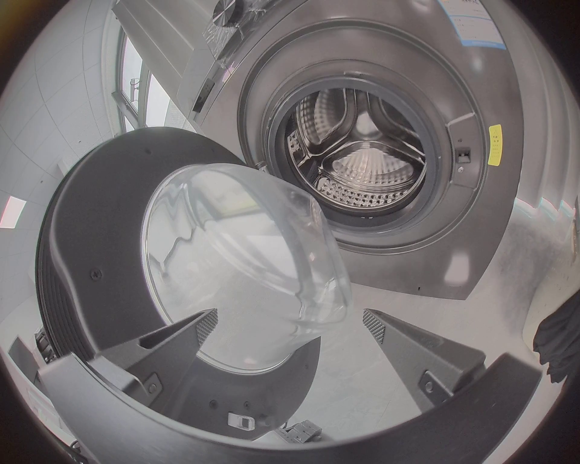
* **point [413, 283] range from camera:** 36.7 cm
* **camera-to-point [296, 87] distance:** 17.8 cm
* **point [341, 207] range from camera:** 40.1 cm
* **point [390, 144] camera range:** 39.4 cm
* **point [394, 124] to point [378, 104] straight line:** 7.3 cm
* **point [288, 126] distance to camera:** 26.7 cm
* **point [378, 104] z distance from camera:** 32.4 cm
